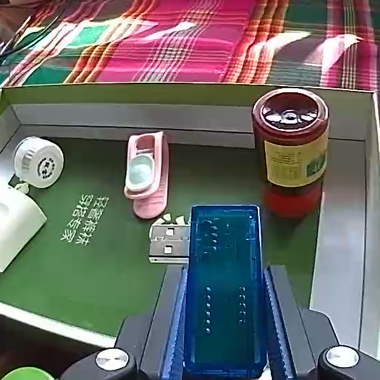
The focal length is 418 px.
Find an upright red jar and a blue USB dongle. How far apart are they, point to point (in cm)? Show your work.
Upright red jar: at (289, 150), depth ≈ 16.3 cm
Blue USB dongle: at (224, 283), depth ≈ 12.0 cm
Gap across the image ≈ 4.9 cm
Depth gap = 16.3 − 12.0 = 4.3 cm
Distance = √(gap across the image² + depth gap²) = √(4.9² + 4.3²) = 6.5 cm
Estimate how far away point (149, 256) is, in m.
0.194
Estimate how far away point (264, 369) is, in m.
0.119
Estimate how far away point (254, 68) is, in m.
0.293
